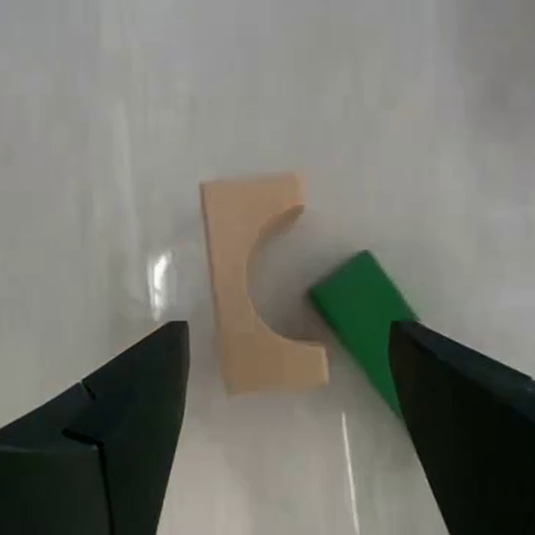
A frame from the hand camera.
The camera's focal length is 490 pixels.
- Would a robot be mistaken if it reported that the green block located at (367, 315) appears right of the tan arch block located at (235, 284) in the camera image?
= no
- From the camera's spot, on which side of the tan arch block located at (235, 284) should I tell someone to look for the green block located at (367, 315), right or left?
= right
